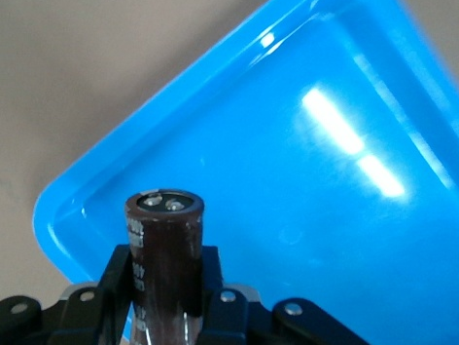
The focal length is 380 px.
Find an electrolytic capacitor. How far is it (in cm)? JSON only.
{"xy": [165, 275], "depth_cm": 13.3}
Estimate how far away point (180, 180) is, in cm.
25.3
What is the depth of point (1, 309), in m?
0.11
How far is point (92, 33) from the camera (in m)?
0.24
